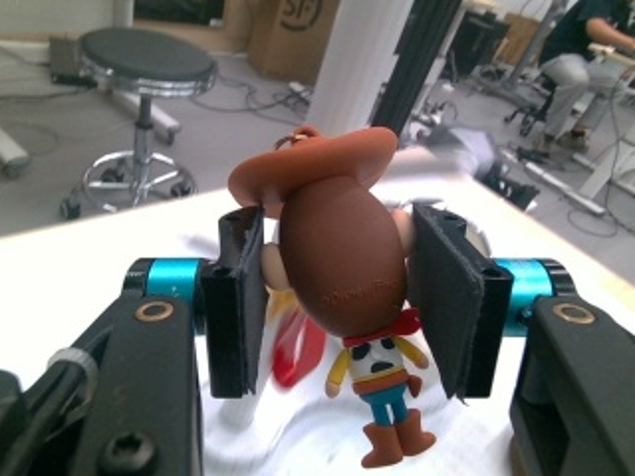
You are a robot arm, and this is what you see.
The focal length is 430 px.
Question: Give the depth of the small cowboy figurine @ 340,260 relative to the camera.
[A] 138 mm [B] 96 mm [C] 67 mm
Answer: [B]

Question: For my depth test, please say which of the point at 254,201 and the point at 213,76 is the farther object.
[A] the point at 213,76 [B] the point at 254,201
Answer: [A]

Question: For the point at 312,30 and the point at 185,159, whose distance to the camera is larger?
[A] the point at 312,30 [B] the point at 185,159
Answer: [A]

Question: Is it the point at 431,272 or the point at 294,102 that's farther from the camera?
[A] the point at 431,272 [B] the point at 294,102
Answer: [B]

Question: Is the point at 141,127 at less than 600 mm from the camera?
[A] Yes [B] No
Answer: [B]

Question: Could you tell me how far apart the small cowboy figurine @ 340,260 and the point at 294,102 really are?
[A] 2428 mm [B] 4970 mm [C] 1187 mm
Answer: [A]

